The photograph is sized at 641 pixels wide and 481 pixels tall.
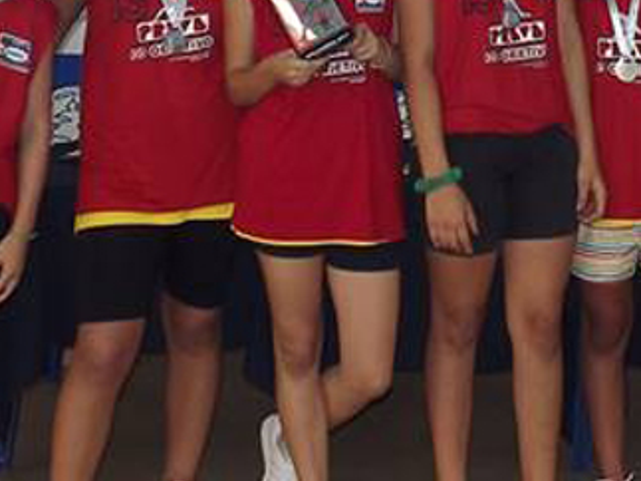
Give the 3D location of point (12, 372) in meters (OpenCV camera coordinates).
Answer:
(-0.62, 0.27, 2.90)

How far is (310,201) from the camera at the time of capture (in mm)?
2296

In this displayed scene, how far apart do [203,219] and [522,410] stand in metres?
0.64

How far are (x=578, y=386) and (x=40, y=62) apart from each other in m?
1.41

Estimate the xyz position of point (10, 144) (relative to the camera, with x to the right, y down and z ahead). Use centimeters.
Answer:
(-50, -16, 232)

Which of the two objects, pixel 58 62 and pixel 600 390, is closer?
pixel 600 390

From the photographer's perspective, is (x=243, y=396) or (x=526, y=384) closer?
(x=526, y=384)

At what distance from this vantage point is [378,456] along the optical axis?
3261mm

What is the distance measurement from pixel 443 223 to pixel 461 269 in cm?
12

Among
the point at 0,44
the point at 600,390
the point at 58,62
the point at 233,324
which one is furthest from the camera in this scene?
the point at 58,62

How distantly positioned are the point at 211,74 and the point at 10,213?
400 millimetres

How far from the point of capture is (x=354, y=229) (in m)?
2.31

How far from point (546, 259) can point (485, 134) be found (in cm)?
23

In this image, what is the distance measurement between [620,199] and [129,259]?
843 millimetres

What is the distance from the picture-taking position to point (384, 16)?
2382mm

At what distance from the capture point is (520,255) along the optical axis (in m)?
2.44

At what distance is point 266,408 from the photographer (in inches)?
144

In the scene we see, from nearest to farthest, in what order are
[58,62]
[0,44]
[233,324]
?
1. [0,44]
2. [233,324]
3. [58,62]

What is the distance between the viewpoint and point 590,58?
252 cm

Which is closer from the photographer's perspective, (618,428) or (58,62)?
(618,428)

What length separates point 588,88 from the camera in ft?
8.09

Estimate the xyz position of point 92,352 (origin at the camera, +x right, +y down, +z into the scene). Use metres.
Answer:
(-0.37, 0.18, 2.36)

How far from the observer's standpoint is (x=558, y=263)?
2442 millimetres
